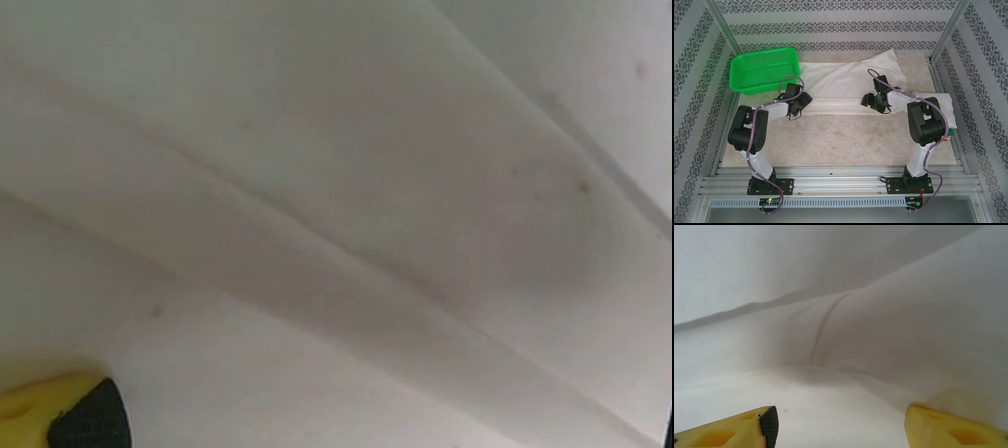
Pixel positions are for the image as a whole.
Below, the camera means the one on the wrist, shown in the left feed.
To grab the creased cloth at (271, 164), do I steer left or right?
left
